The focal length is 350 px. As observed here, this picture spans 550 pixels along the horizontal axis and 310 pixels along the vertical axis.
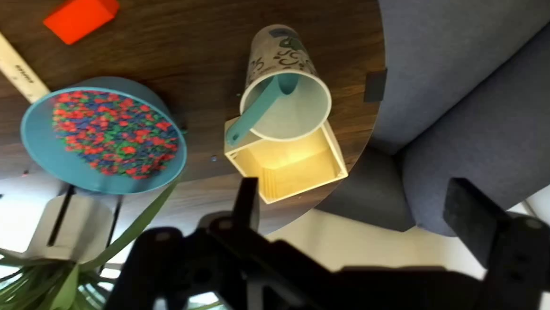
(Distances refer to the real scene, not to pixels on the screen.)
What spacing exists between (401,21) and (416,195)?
0.722m

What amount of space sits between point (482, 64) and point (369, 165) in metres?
0.556

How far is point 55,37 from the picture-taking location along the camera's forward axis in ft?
1.255

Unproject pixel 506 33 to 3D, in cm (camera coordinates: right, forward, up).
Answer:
(76.1, 111.7, 39.9)

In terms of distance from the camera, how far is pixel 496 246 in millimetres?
98

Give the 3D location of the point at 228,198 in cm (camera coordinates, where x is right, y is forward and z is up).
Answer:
(-8.2, 62.2, -7.7)

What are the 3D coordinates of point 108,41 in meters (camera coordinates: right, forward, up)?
(-0.184, 0.390, 0.126)

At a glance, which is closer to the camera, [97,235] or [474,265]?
[97,235]

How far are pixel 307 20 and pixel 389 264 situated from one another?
148.1cm

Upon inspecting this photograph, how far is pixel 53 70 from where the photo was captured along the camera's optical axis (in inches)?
16.16

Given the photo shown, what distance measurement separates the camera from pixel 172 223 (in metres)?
0.666

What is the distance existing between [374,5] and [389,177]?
3.912 ft

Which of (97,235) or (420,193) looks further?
(420,193)

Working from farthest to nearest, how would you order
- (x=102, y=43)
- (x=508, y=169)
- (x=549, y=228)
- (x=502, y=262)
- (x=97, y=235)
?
(x=508, y=169) → (x=97, y=235) → (x=102, y=43) → (x=549, y=228) → (x=502, y=262)

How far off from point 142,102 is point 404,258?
1.607 meters

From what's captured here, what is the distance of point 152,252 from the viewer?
0.329 ft

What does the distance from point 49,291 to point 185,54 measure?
1.125 ft

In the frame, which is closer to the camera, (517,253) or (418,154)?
(517,253)

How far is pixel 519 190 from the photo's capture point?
4.045ft

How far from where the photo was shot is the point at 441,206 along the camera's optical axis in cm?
137.5

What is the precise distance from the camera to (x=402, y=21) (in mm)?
1069

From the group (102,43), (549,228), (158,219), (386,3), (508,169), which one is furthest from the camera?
(508,169)

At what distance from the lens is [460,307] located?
0.081 m
